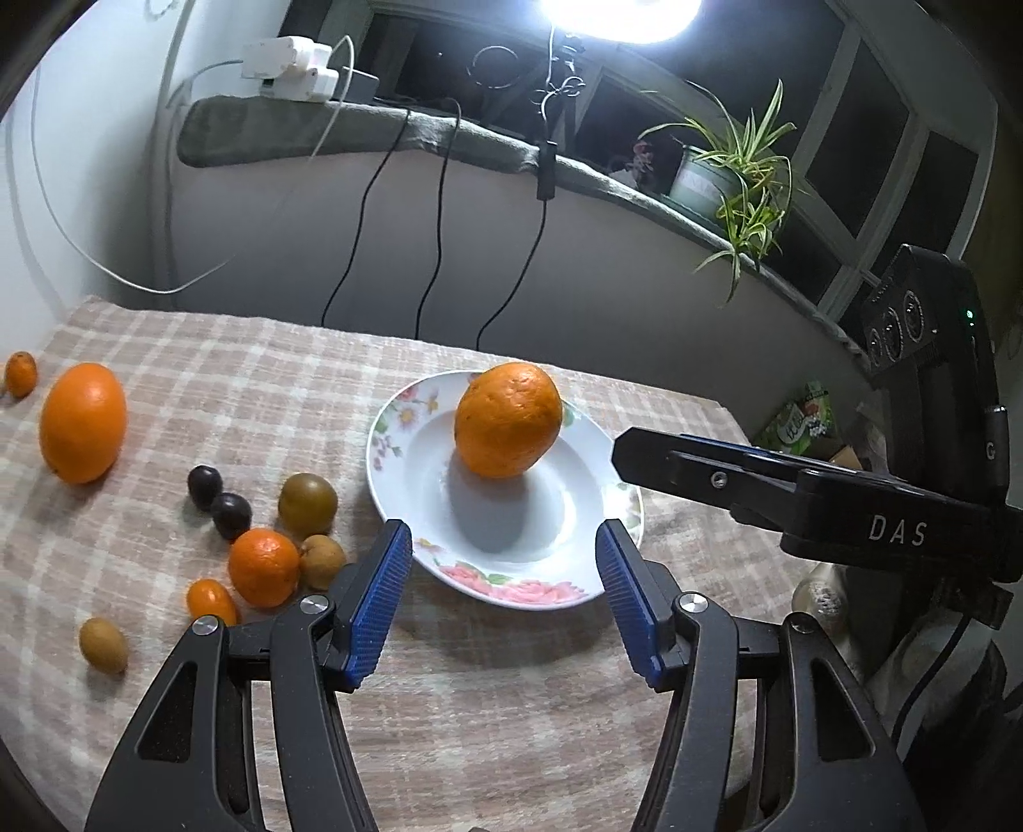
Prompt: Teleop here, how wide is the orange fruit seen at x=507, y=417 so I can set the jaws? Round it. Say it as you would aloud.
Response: seven centimetres

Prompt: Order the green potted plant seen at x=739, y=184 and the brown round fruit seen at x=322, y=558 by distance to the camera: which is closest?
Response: the brown round fruit

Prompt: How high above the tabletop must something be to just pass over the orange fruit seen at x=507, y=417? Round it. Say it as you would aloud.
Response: eight centimetres

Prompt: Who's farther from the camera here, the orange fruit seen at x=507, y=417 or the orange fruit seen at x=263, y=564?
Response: the orange fruit seen at x=507, y=417

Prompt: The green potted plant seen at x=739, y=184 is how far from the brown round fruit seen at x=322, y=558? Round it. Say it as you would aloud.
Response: sixty-two centimetres

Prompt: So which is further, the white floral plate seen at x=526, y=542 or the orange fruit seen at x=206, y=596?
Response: the white floral plate

